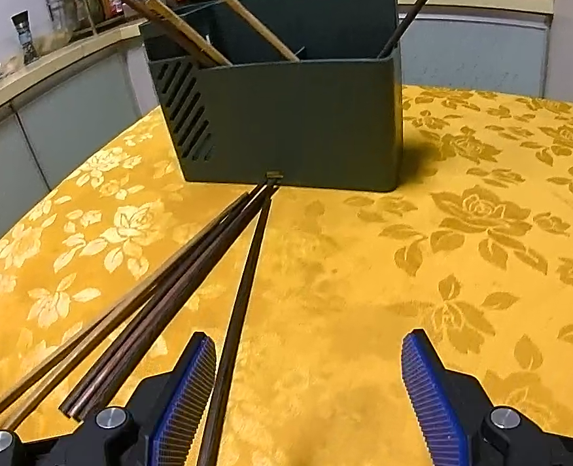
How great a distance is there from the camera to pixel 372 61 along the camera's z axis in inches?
10.23

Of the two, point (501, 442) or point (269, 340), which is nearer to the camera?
point (501, 442)

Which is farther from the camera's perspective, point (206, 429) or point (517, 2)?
point (517, 2)

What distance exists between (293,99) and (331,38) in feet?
0.20

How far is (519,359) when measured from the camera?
0.609 feet

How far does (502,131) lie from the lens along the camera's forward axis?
39.2 centimetres

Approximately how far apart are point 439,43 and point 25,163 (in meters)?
1.04

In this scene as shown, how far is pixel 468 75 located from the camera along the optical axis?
879mm

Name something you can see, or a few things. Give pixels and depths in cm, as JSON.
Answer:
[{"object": "dark green utensil holder", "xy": [293, 120], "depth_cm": 31.4}, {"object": "yellow floral tablecloth", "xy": [509, 271], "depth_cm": 23.7}, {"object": "single black chopstick", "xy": [241, 290], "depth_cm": 25.9}]

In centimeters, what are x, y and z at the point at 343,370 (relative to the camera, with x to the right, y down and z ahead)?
(3.0, 7.3, 20.5)

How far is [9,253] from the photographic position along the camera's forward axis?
0.35 meters

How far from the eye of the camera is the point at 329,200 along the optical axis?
0.33 m

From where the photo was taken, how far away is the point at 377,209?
1.019 ft

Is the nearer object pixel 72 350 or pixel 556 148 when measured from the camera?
pixel 72 350

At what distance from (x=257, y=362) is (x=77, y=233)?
24.6 cm

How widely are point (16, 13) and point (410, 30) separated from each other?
50.41 inches

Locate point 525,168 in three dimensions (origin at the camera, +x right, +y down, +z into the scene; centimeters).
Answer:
(22.4, -6.2, 32.8)

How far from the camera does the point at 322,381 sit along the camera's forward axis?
7.93 inches
